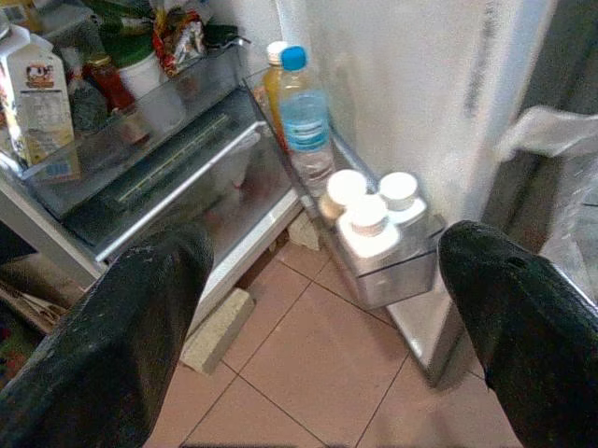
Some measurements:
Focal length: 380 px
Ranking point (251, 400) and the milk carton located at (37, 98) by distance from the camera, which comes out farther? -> Point (251, 400) sits farther back.
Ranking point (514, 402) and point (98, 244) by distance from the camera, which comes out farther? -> Point (98, 244) sits farther back.
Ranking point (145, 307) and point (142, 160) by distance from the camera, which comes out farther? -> Point (142, 160) sits farther back.
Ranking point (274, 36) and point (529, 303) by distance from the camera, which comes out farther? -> Point (274, 36) sits farther back.
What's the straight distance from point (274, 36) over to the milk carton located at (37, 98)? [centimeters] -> Approximately 40.0 cm.
